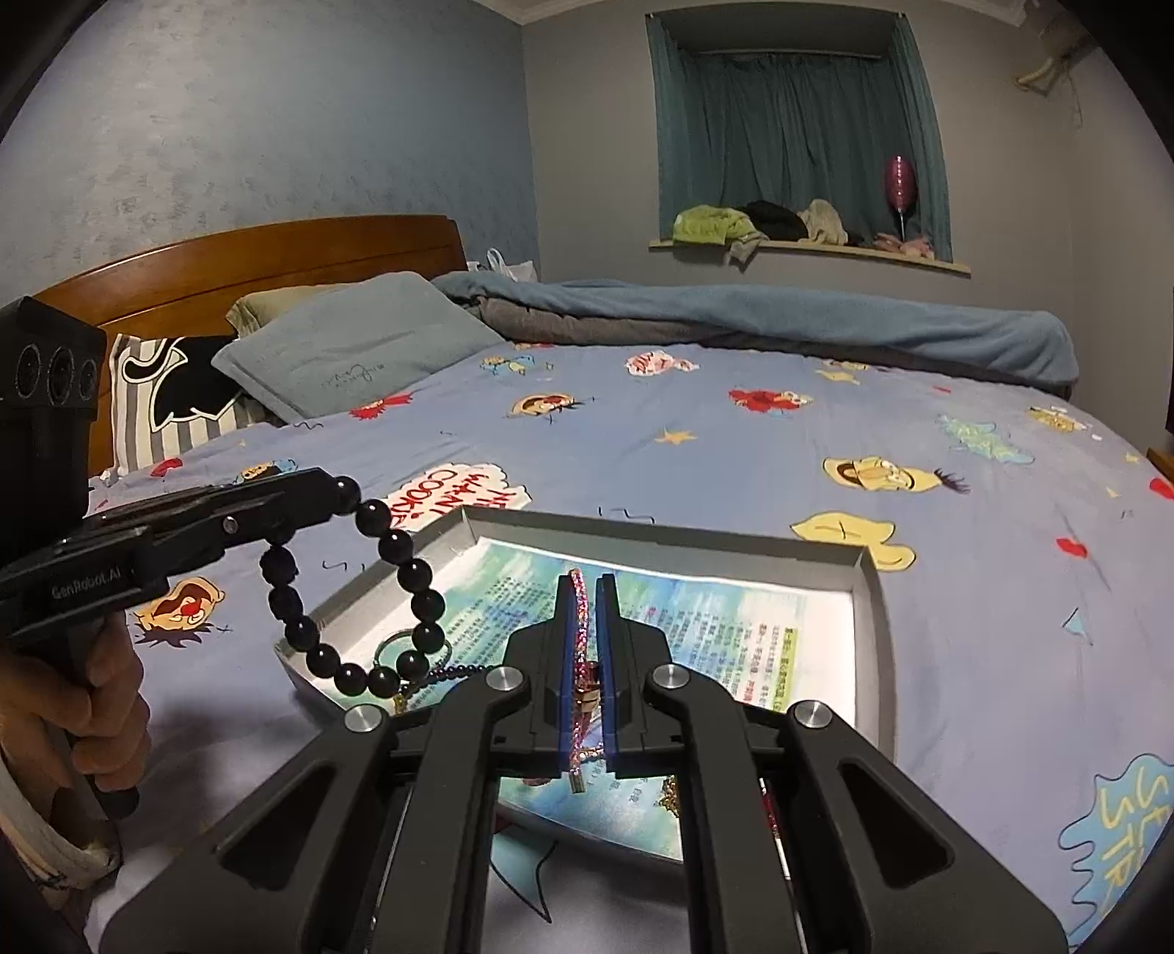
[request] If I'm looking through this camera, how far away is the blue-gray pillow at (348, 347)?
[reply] 86.3cm
